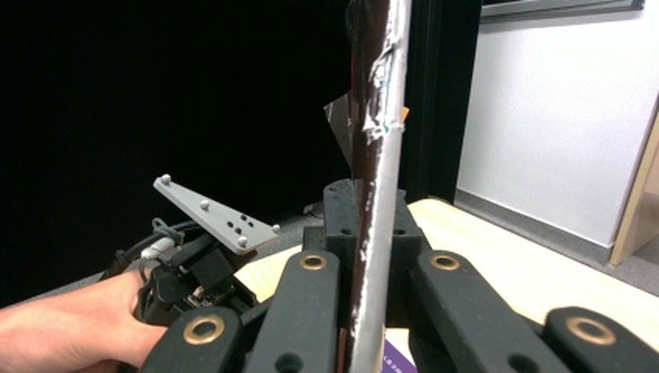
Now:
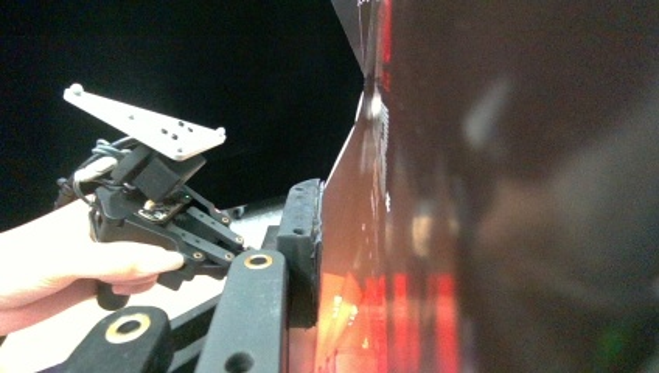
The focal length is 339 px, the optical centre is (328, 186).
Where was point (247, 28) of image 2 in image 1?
[236, 52]
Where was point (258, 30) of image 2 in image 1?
[247, 53]
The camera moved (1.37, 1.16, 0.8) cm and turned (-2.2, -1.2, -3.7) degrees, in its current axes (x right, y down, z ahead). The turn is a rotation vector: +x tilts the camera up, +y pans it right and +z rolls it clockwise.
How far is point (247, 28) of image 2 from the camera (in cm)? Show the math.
In image 1: (236, 52)
Lens distortion: small
Corrected for the turn = (236, 52) rotated by (2.2, 1.2, 3.7) degrees = (251, 32)
Parallax in x = 251 - 247 = 4 px, too small to triangulate
Estimated depth ~ 118.6 cm
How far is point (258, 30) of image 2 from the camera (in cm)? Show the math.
In image 1: (247, 53)
Lens distortion: small
Corrected for the turn = (247, 53) rotated by (2.2, 1.2, 3.7) degrees = (262, 34)
Parallax in x = 262 - 258 = 4 px, too small to triangulate
Estimated depth ~ 121.0 cm
